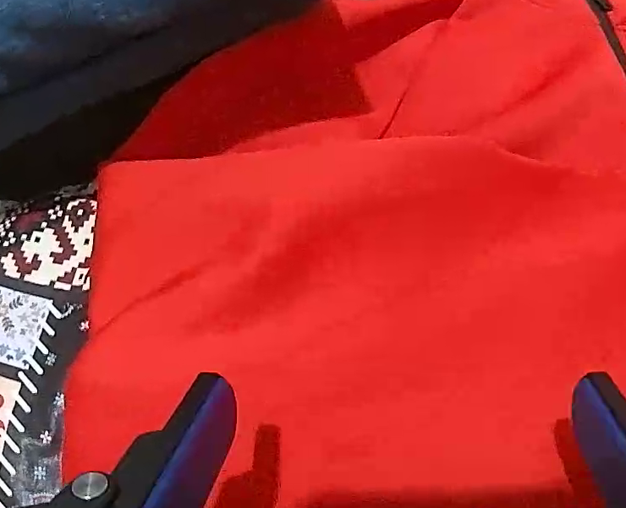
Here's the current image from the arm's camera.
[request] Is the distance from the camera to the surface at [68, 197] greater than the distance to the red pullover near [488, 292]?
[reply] Yes.
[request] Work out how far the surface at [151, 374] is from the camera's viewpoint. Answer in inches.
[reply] 6.6 in.
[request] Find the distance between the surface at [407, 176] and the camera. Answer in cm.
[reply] 19.4 cm.
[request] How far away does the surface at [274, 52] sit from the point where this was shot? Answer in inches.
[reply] 8.7 in.
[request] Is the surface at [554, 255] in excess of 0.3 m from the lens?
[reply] No.
